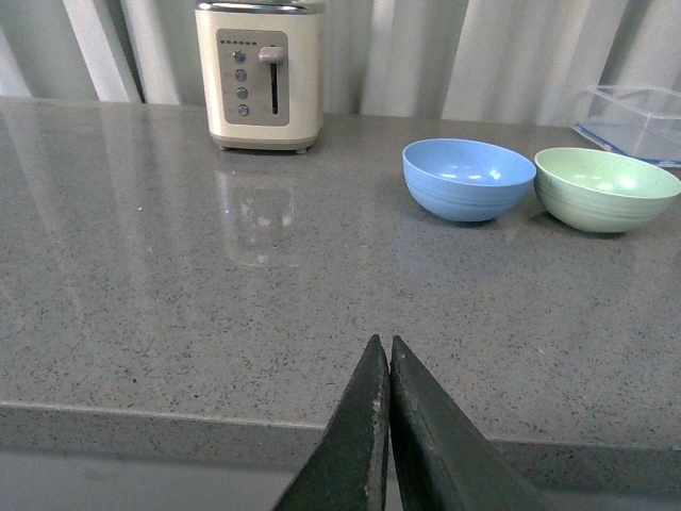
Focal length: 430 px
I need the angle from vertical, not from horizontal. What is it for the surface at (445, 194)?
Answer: 15 deg.
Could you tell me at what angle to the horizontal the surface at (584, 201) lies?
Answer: 76 deg.
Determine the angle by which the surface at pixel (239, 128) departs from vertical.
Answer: 0 deg.
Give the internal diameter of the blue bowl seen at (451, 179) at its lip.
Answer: 5.0 in.
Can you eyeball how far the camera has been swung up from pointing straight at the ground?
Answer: 58 deg.
